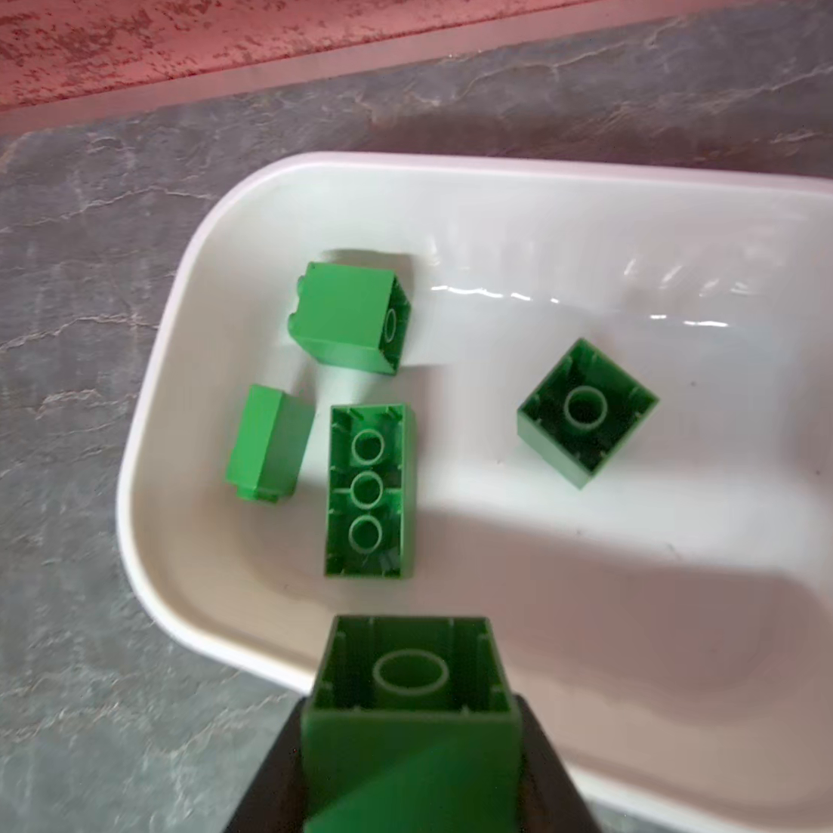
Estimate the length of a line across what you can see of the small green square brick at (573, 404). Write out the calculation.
Real size: about 3.2 cm
Edges: (544, 379), (620, 445)
Size in pixels = sqrt((620 - 544)^2 + (445 - 379)^2) = 101 px
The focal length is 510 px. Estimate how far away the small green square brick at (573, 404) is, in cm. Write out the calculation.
Distance = focal length * real size / size in pixels = 510 * 3.2 / 101 = 16.2 cm
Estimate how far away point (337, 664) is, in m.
0.095
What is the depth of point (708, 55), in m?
0.223
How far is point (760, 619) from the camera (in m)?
0.177
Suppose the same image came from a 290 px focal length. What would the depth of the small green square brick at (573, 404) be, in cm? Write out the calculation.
Distance = focal length * real size / size in pixels = 290 * 3.2 / 101 = 9.2 cm
